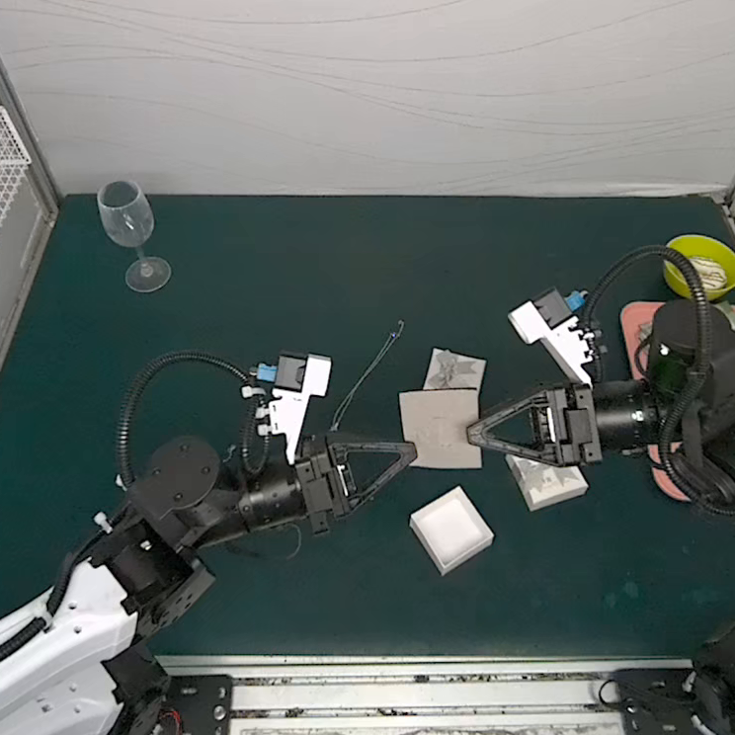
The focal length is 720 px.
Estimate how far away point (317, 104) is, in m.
1.128
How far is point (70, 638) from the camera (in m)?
0.519
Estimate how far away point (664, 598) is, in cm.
83.3
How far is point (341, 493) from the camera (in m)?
0.617
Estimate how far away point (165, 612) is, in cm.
57.4
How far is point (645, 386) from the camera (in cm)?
61.4
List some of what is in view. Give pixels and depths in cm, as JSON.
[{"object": "silver chain necklace", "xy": [358, 385], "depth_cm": 101.2}, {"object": "clear wine glass", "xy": [124, 207], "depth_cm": 98.8}]
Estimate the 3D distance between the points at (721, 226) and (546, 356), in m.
0.726
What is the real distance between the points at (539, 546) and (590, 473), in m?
0.110
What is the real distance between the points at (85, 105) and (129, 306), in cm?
31.7
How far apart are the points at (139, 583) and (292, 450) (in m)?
0.156
